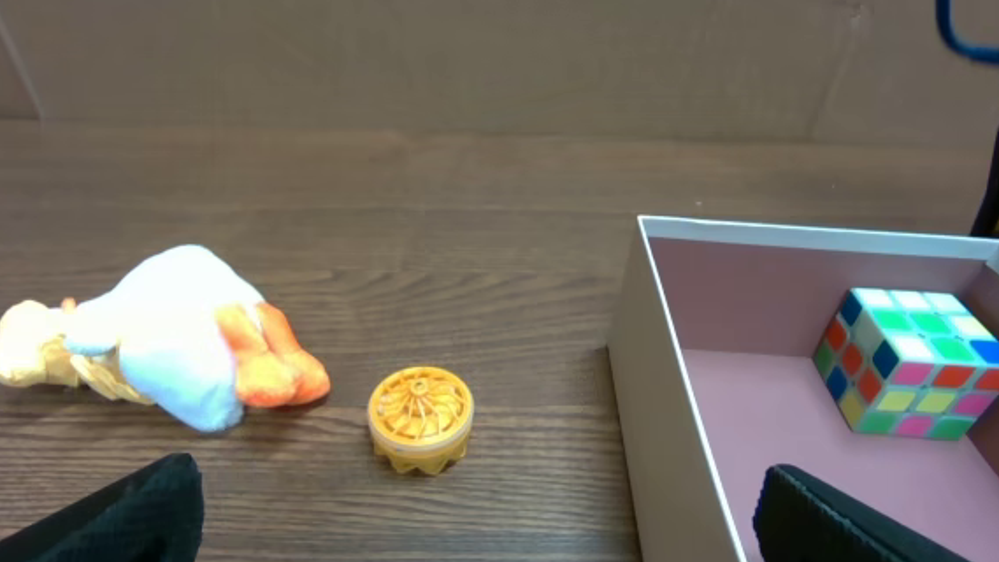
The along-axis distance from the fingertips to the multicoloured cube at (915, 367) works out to 6 in.
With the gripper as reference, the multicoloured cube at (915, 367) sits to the right.
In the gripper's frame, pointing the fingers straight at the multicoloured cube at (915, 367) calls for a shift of 8 in to the right and 3 in down.
